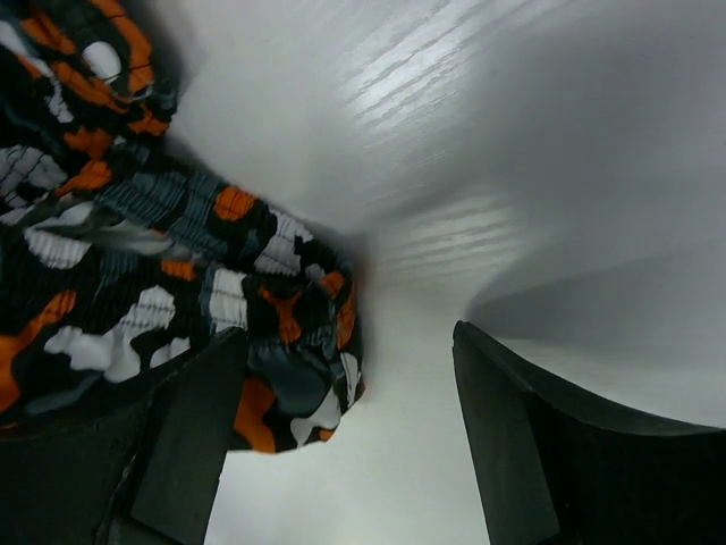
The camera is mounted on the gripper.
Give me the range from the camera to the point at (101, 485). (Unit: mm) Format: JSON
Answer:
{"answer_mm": 67}
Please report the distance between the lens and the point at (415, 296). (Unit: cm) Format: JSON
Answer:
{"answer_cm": 15.8}
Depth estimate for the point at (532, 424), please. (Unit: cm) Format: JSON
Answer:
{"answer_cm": 7.9}
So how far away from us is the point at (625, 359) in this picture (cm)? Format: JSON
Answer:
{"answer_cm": 12.9}
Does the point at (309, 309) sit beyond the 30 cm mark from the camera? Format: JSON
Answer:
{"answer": false}
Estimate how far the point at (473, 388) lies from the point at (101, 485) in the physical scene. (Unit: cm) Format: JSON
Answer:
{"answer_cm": 8.9}
